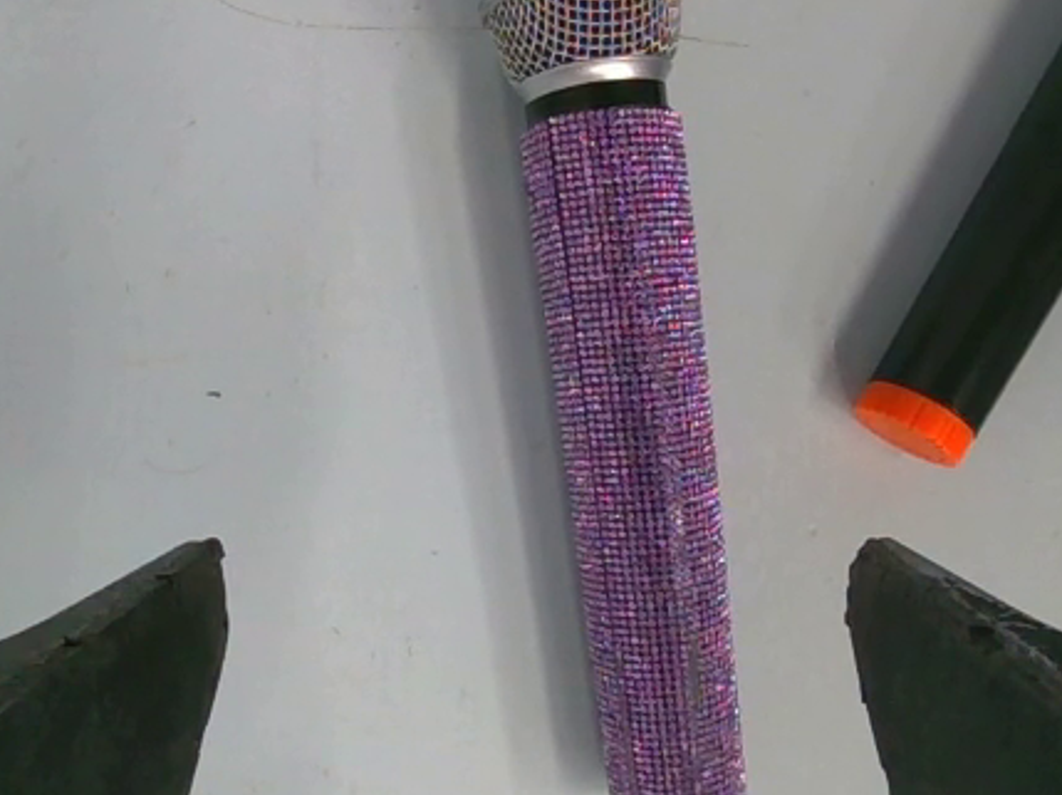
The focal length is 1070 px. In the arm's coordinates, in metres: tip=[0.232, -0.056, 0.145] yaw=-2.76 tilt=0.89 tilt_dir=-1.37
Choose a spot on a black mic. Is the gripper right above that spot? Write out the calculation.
Black mic: pixel (936, 397)
Going straight down, the gripper lands at: (427, 501)
Gap right in the picture ~ 0.134 m
Gap up in the picture ~ 0.027 m
Picture right, in the arm's axes = (cos(yaw), sin(yaw)) = (cos(-2.76), sin(-2.76)) = (-0.928, -0.372)
Picture up, in the arm's axes = (-sin(yaw), cos(yaw)) = (0.372, -0.928)
Move = gap right * picture right + gap up * picture up = 0.134 * (-0.928, -0.372) + 0.027 * (0.372, -0.928) = (-0.114, -0.075) m
New position = tip + move = (0.232, -0.056) + (-0.114, -0.075) = (0.118, -0.131) m
Distance to move = sqrt((-0.114)**2 + (-0.075)**2) = 0.136 m
Lined up (within 0.02 m)? 0.136 >= 0.02, so no
